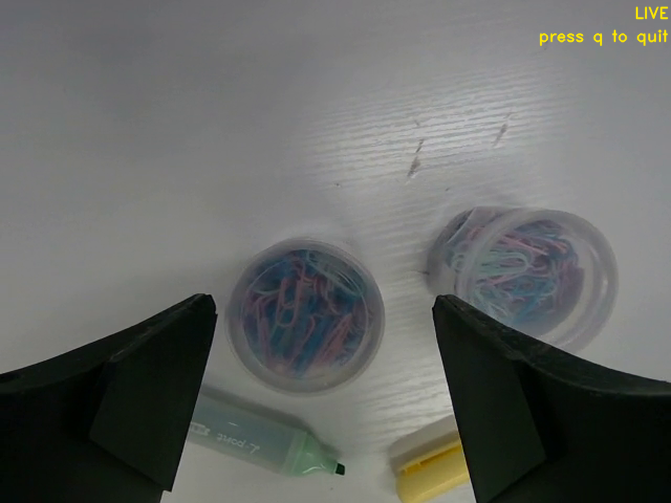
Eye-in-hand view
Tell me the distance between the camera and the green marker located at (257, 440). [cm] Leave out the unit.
19.2

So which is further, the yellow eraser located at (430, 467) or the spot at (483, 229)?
yellow eraser located at (430, 467)

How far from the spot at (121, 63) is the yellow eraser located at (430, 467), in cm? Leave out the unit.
23.6

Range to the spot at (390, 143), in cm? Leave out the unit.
18.8

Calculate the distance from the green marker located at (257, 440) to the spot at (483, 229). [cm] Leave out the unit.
14.0

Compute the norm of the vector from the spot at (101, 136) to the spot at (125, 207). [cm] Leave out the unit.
3.4

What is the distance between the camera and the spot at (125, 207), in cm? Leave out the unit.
19.1

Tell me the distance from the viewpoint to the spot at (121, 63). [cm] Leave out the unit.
18.4

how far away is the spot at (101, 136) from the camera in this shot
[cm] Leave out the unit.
18.7

